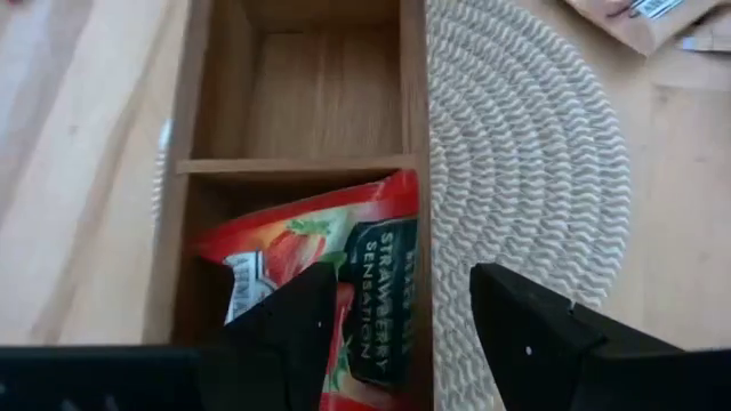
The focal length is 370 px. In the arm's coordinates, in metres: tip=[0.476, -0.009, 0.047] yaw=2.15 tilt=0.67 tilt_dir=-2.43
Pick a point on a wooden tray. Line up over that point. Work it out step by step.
Wooden tray: at (300, 123)
Spot straight below the gripper: (403, 270)
Error right in the image ~ -0.040 m
Error up in the image ~ 0.063 m
Image right, in the arm's axes = (cos(yaw), sin(yaw)) = (cos(2.15), sin(2.15)) = (-0.547, 0.837)
Image up, in the arm's axes = (-sin(yaw), cos(yaw)) = (-0.837, -0.547)
Move = error right * image right + error up * image up = -0.040 * (-0.547, 0.837) + 0.063 * (-0.837, -0.547) = (-0.031, -0.068) m
Target = tip + move = (0.476, -0.009) + (-0.031, -0.068) = (0.445, -0.077) m
Length of the move = sqrt((-0.031)**2 + (-0.068)**2) = 0.075 m
Lined up before the move (within 0.02 m)? 0.075 >= 0.02, so no
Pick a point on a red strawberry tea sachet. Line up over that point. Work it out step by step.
Red strawberry tea sachet: at (348, 227)
Spot straight below the gripper: (403, 270)
Error right in the image ~ -0.015 m
Error up in the image ~ 0.011 m
Image right, in the arm's axes = (cos(yaw), sin(yaw)) = (cos(2.15), sin(2.15)) = (-0.547, 0.837)
Image up, in the arm's axes = (-sin(yaw), cos(yaw)) = (-0.837, -0.547)
Move = error right * image right + error up * image up = -0.015 * (-0.547, 0.837) + 0.011 * (-0.837, -0.547) = (-0.001, -0.019) m
Target = tip + move = (0.476, -0.009) + (-0.001, -0.019) = (0.475, -0.028) m
Length of the move = sqrt((-0.001)**2 + (-0.019)**2) = 0.019 m
Lined up before the move (within 0.02 m)? 0.019 < 0.02, so yes
